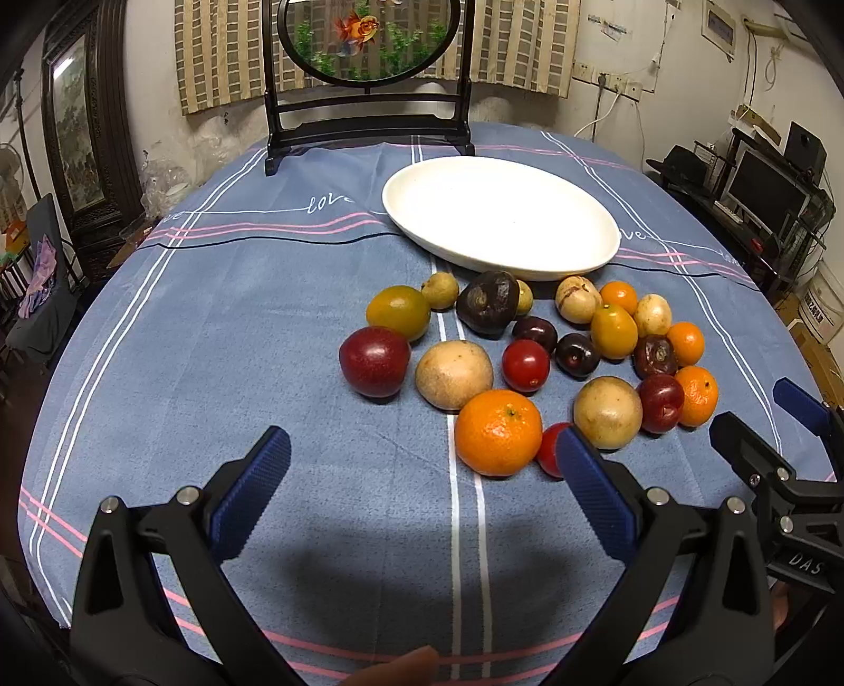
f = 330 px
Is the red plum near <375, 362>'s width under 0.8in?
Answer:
Nope.
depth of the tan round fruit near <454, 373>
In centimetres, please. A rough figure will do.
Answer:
~18cm.
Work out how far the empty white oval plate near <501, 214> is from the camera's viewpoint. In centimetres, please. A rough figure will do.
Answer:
~34cm.
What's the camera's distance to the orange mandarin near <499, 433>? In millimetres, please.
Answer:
~143mm.
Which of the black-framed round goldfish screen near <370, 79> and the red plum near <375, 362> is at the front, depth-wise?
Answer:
The red plum.
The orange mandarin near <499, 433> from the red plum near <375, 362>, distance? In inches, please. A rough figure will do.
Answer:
~3in.
